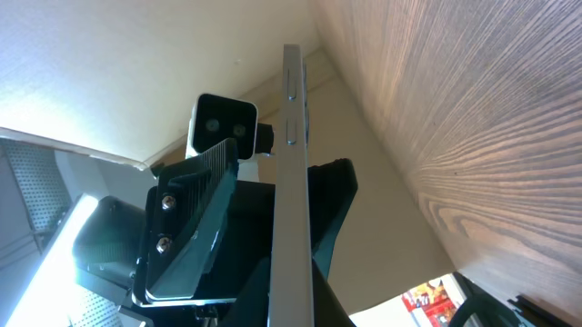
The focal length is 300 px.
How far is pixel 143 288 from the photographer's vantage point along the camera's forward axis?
0.14m

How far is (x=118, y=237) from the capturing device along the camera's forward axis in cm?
20.8

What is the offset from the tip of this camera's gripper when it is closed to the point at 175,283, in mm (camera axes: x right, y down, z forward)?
(-47, 16, 28)

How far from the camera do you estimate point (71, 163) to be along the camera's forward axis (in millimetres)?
1647

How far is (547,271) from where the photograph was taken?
0.31 metres

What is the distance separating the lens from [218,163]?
10.6 centimetres

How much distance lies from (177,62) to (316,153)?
0.48m

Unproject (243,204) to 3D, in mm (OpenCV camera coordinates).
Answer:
(-27, 25, 176)

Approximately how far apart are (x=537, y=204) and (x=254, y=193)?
25.3 centimetres

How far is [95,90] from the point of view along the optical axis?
0.69m

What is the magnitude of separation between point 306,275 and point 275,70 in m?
0.99

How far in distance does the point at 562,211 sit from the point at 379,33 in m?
0.29

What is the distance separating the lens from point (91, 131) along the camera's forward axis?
0.81 m

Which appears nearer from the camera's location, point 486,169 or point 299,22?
point 486,169

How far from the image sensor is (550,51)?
16.4 cm

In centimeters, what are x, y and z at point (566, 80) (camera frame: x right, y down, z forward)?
(15.6, -4.6, 16.5)

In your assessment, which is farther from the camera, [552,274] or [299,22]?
[299,22]

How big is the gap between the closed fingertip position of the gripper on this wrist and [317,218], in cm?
4.0

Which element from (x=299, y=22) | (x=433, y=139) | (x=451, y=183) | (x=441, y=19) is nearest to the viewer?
(x=441, y=19)

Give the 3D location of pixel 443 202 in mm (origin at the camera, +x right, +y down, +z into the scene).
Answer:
(294, 75, 556)

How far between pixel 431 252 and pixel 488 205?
505 millimetres

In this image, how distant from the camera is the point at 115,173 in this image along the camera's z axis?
71.07 inches

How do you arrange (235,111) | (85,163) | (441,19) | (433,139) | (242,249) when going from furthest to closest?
(85,163), (433,139), (441,19), (235,111), (242,249)

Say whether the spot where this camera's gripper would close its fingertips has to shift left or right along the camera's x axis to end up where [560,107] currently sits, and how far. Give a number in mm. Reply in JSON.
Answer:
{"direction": "right", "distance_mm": 166}

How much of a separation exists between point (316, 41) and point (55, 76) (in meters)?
0.70

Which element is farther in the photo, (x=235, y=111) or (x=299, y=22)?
(x=299, y=22)

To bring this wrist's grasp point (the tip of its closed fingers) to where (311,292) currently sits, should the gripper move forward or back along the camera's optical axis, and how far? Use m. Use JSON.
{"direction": "back", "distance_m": 0.030}
